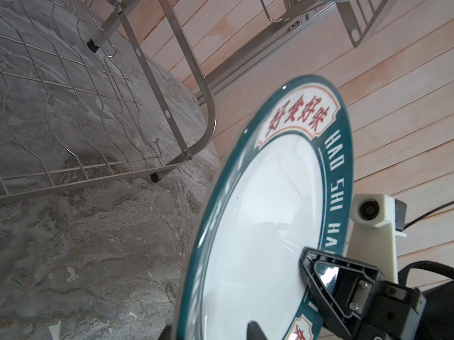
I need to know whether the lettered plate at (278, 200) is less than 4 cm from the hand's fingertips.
No.
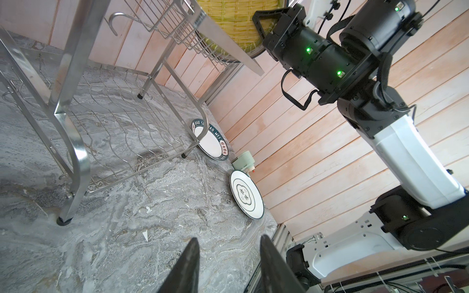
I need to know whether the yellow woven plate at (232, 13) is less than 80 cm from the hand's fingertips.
Yes.
